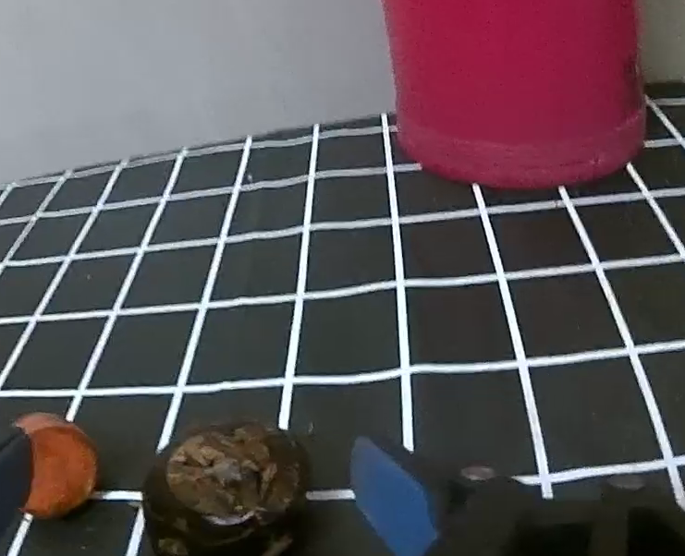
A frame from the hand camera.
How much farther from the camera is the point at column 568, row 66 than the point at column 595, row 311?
42mm
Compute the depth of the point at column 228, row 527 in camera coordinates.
155mm
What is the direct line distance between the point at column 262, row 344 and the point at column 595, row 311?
121mm
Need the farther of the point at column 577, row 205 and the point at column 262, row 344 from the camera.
the point at column 577, row 205
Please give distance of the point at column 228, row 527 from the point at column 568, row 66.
228mm
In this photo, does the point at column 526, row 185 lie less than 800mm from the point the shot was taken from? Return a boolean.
true
